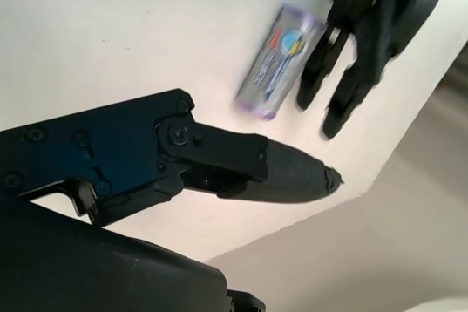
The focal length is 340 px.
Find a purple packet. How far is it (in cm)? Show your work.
Location: (280, 60)
Endpoints: (254, 114), (306, 11)
Span in the image = √((306 - 254)² + (114 - 11)²) = 115 px
True span ≈ 11.4 cm
Distance = focal length × true span / span in the image = 340 × 11.4 / 115 = 33.7 cm
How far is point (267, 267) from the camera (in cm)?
70.9
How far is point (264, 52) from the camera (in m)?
0.36
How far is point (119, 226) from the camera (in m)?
0.46
